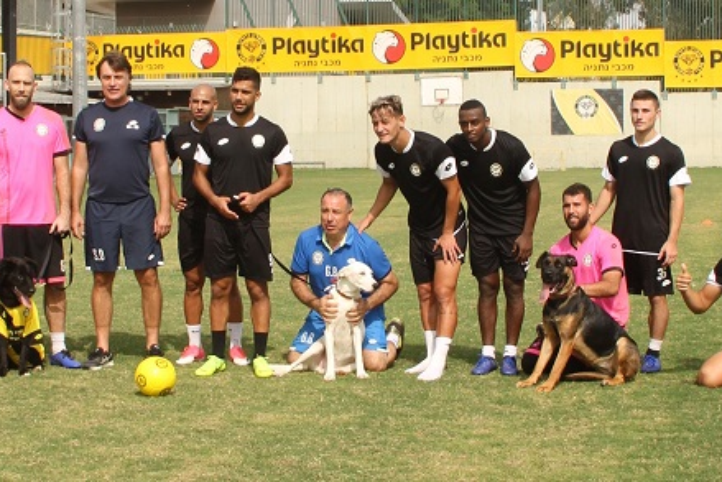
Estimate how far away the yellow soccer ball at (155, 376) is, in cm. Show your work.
Edge pixels: (133, 376), (176, 376)
Real size ≈ 26.0 cm
Size in the image = 176 - 133 = 43 px
Focal length ≈ 1300 px
Depth = focal length × real size / size in the image = 1300 × 26.0 / 43 = 786.0 cm
